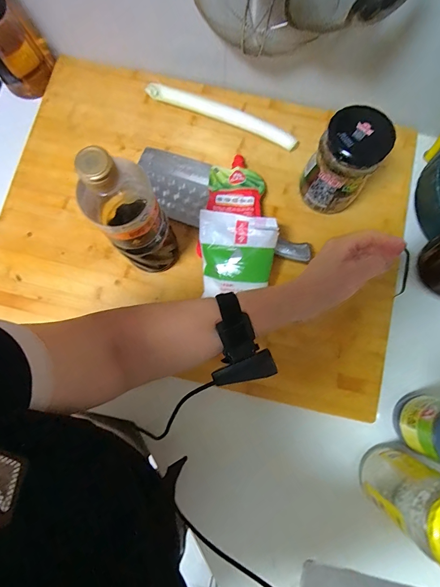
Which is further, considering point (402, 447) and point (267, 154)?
point (267, 154)

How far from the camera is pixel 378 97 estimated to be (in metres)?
0.565

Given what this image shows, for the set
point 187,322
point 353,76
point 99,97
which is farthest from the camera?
point 99,97

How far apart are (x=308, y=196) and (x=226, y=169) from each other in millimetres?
143

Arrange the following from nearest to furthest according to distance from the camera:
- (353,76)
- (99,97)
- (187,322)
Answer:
(187,322) < (353,76) < (99,97)

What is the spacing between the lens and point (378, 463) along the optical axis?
46.9 centimetres

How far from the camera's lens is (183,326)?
0.327m

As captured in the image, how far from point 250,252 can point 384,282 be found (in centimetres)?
22.7

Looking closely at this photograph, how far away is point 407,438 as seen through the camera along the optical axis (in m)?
0.490

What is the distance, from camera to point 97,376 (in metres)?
0.292

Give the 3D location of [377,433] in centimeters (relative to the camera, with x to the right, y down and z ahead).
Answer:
(24.7, 22.0, 51.8)

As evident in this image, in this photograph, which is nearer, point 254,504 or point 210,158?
point 254,504

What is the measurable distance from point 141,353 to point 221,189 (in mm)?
334

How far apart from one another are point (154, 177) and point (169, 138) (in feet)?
0.296

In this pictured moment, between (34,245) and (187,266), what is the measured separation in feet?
0.832

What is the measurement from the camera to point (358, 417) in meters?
0.504

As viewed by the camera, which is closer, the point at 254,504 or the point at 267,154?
the point at 254,504

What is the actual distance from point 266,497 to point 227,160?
0.545 m

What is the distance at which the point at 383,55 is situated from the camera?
487 mm

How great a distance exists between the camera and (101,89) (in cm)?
59.4

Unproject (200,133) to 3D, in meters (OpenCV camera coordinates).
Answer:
(-0.034, -0.285, 0.589)

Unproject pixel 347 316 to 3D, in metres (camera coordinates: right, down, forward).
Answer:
(0.202, 0.036, 0.523)

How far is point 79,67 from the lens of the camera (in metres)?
0.608
